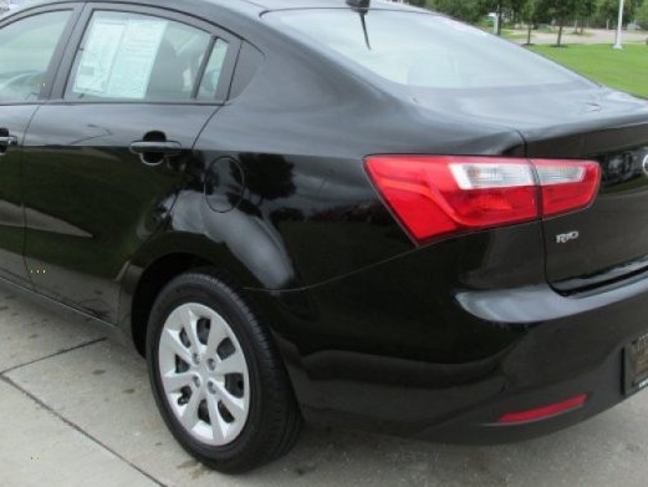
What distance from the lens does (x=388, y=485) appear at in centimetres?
298

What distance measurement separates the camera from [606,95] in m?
3.14

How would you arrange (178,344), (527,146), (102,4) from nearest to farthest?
(527,146) < (178,344) < (102,4)

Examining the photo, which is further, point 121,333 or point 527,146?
point 121,333

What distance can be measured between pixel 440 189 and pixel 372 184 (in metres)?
0.21

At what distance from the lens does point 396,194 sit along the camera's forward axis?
238 cm

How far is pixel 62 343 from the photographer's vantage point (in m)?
4.07

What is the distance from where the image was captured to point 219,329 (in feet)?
9.21

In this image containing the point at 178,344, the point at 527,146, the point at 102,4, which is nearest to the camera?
the point at 527,146

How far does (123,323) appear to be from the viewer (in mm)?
3213

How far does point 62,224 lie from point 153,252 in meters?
0.64

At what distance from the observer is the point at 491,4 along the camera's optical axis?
3515cm

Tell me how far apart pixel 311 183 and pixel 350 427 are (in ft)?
2.57

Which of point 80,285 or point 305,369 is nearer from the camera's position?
point 305,369

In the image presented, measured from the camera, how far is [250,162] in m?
2.68

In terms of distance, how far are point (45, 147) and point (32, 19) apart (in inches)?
34.1

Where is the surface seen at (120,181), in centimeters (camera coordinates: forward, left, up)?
(309, 78, 24)

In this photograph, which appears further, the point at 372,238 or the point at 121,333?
the point at 121,333

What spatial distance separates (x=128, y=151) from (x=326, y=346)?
3.70 feet

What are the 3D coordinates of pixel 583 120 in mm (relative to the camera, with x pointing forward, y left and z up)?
(2564, -801, 382)

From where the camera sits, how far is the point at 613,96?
313 cm

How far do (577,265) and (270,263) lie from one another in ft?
3.06

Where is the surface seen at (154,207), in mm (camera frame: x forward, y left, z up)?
(2949, 615, 131)
